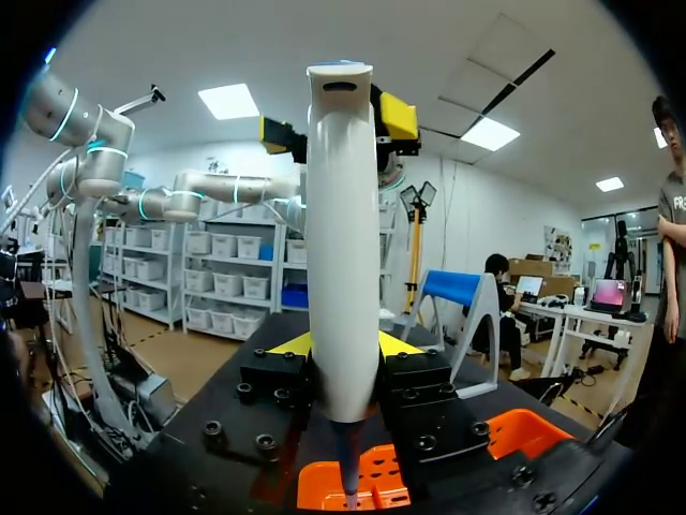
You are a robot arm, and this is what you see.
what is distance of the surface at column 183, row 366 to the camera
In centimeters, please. 139.8 cm.
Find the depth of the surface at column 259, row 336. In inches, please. 27.4 in.
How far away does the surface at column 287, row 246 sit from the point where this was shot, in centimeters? 224.8 cm.
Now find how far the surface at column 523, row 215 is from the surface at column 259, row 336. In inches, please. 166.3 in.
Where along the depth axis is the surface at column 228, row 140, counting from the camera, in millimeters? 2708 mm.
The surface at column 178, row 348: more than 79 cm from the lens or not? Yes.
